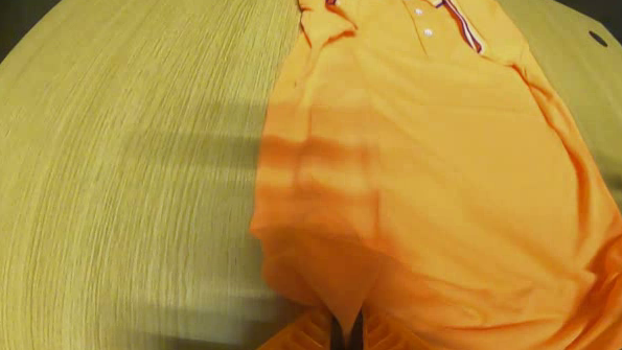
Can you tell how far the spot at x=153, y=2 is from the camera?
0.323 m
How much distance separates the camera from the spot at x=524, y=188?
0.230 m
The spot at x=105, y=136 — depth?
0.223 m
Is the spot at x=106, y=62 located more distant from the camera compared to the spot at x=107, y=139?
Yes
